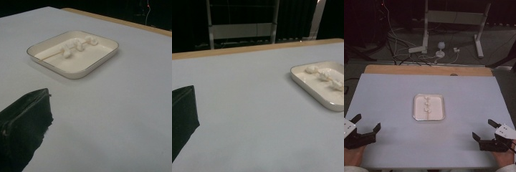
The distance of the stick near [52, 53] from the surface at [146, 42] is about 22.8 centimeters.
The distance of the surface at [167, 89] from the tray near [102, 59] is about 12.8 centimeters.
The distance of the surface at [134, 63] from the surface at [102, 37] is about 10.7 centimeters.
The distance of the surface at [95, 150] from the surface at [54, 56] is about 22.8 centimeters.
